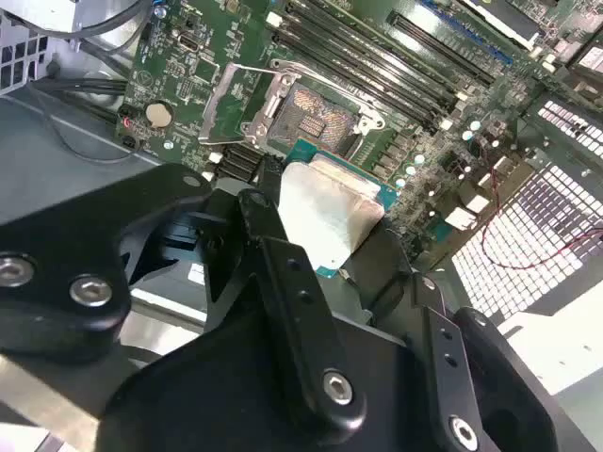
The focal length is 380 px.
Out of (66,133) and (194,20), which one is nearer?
(194,20)

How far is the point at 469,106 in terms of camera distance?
11.58 inches

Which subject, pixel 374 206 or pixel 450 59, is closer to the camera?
pixel 374 206

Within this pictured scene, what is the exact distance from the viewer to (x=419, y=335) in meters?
0.091

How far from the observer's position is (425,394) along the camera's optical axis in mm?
74

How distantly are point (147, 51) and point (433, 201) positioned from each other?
269 millimetres

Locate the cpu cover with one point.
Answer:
(231, 94)

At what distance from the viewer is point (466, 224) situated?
1.066 feet

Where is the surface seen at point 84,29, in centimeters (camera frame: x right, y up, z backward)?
(-12.3, 11.1, -21.1)

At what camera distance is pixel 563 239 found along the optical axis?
0.244 metres

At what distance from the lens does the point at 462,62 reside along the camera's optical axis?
0.272 m

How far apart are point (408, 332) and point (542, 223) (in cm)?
22.2

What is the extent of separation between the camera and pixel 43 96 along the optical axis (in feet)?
1.005

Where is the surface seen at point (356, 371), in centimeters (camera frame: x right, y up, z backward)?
(1.0, -2.6, -6.6)

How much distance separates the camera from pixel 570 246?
23.8 centimetres

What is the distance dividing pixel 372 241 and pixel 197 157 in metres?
0.225

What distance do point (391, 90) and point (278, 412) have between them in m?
0.274

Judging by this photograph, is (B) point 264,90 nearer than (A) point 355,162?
Yes
